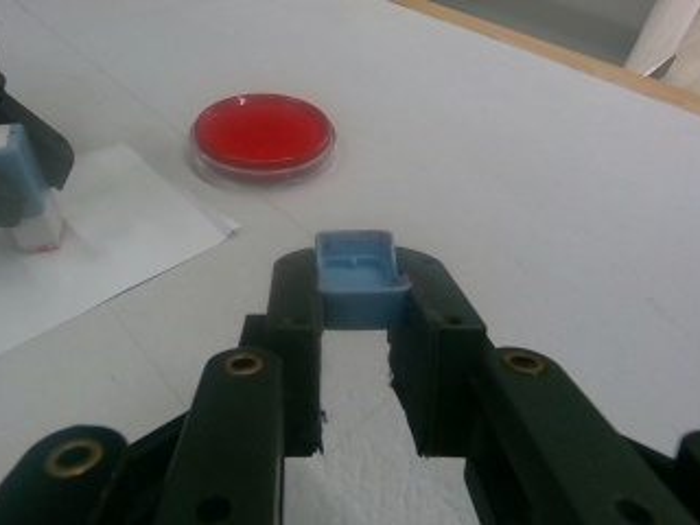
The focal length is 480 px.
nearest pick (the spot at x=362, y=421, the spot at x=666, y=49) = The spot at x=362, y=421
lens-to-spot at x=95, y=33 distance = 362 mm
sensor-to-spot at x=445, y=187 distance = 262 mm
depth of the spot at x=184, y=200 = 232 mm
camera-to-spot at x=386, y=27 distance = 425 mm
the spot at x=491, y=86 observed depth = 356 mm
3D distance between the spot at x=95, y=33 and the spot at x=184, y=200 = 233 mm
